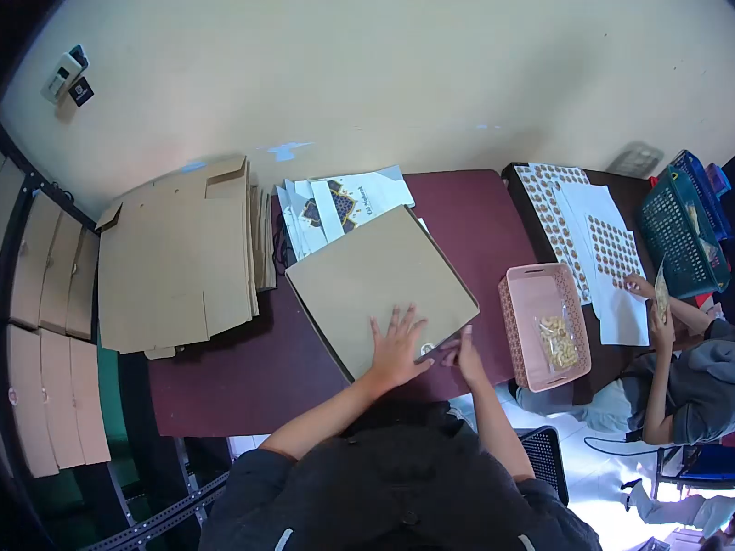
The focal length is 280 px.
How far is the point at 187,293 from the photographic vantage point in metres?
0.479

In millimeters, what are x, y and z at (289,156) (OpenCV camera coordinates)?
(-198, -292, 635)

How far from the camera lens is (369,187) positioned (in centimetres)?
75.8

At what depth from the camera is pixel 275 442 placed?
35.9cm

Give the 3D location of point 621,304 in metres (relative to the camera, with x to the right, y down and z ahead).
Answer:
(0.849, 0.098, 0.655)

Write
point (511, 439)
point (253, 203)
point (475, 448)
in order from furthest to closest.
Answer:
point (253, 203)
point (511, 439)
point (475, 448)

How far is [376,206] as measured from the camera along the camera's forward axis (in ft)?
2.453

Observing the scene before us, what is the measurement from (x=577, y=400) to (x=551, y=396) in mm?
224

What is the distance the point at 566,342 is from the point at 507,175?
60.6 cm

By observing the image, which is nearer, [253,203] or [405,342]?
[405,342]

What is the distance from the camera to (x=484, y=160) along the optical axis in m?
0.823

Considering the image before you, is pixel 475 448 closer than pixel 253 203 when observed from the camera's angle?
Yes

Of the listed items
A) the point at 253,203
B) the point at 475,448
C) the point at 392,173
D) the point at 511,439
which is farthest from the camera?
the point at 392,173

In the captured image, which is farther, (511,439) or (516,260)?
(516,260)

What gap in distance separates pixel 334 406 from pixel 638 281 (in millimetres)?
1097

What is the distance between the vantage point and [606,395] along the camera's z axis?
549 mm

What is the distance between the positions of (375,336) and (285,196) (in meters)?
0.462

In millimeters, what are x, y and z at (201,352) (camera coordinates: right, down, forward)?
(-445, 199, 635)

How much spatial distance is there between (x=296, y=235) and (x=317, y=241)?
60 mm

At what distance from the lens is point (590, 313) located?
64.0 cm

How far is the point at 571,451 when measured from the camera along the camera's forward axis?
48.99 inches

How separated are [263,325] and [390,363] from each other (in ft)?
1.113

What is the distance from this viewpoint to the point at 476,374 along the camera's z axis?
48.8 centimetres
